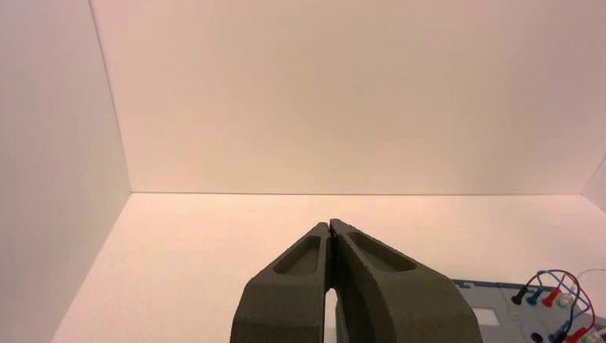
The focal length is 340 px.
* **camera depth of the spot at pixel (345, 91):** 25.3 inches.
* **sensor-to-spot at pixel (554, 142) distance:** 29.6 inches.
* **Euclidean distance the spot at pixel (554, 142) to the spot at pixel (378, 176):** 16.1 inches.
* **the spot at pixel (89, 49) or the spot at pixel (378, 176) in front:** The spot at pixel (89, 49).
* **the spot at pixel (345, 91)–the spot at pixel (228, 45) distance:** 8.9 inches.
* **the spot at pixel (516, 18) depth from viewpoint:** 23.5 inches.
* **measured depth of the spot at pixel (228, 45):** 22.8 inches.
